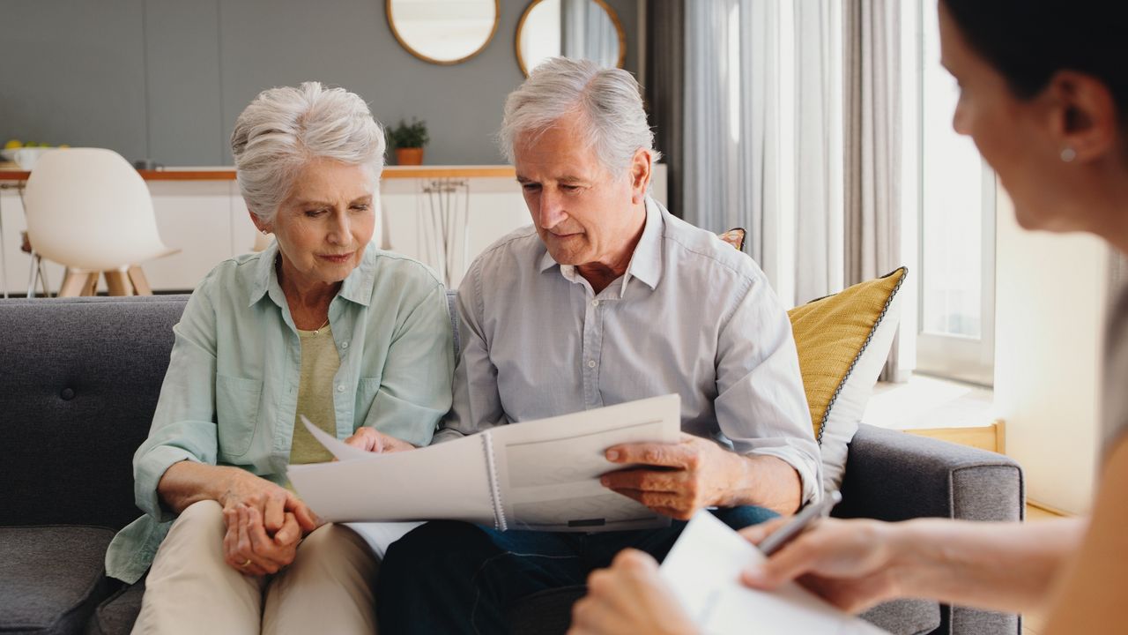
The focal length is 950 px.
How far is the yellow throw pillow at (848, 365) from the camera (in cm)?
168.5
